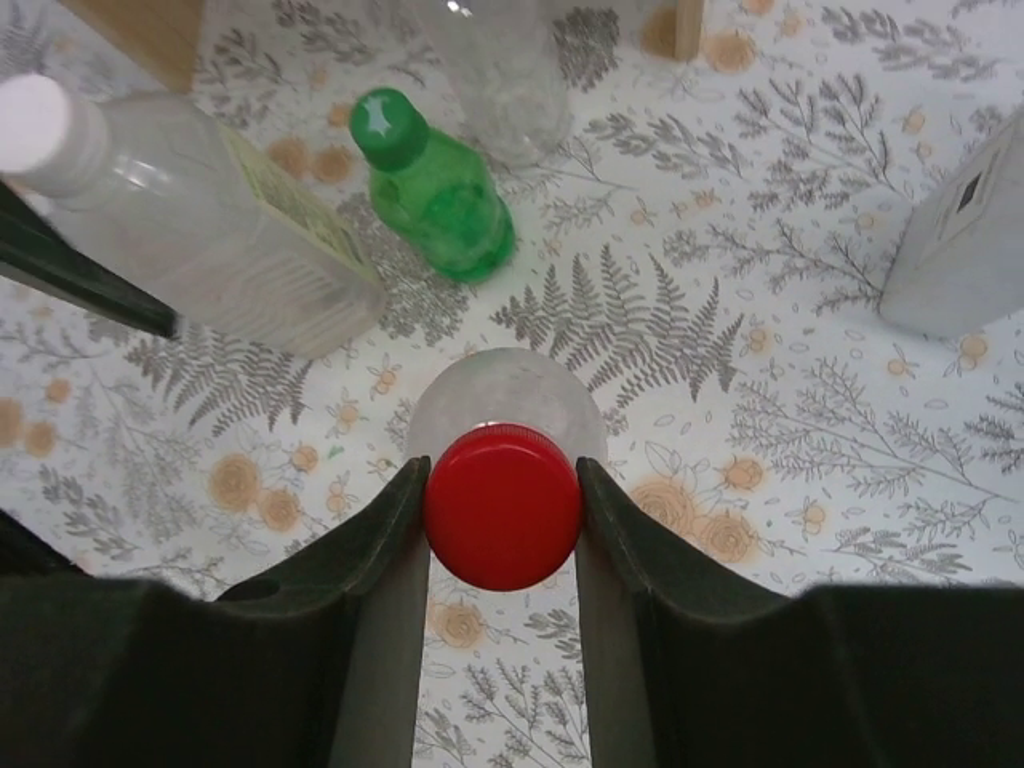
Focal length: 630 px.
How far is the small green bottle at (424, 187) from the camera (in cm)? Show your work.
True size ≈ 5.6 cm
Edges: (390, 226), (463, 145)
Size in the image = √((463 - 390)² + (226 - 145)²) = 109 px
Depth = focal length × true size / size in the image = 630 × 5.6 / 109 = 32.4 cm
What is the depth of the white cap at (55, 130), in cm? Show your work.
True size ≈ 3.9 cm
Edges: (55, 82), (55, 195)
Size in the image = 195 - 82 = 113 px
Depth = focal length × true size / size in the image = 630 × 3.9 / 113 = 21.7 cm
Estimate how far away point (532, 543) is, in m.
0.121
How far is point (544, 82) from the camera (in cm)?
35.2
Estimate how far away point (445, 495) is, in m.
0.121
